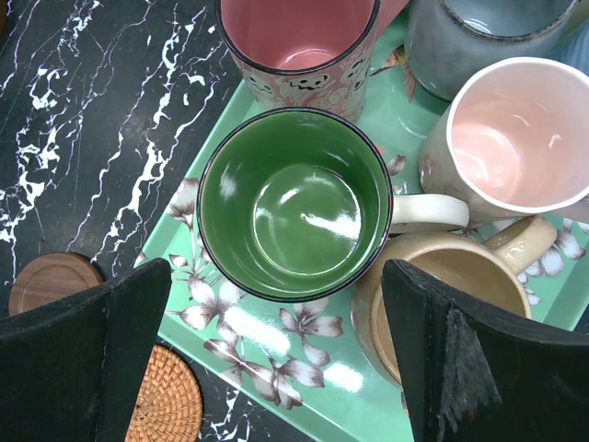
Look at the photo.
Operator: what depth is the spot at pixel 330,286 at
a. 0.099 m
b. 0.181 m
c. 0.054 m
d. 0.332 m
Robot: b
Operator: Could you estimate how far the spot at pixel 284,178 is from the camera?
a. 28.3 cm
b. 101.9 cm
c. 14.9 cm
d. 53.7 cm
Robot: a
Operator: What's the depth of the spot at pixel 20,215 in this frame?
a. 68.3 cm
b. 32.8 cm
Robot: b
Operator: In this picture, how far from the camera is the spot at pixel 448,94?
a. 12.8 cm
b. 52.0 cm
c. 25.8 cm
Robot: c
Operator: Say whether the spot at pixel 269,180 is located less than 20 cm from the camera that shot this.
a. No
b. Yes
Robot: a
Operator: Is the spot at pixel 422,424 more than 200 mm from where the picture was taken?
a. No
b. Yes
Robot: a
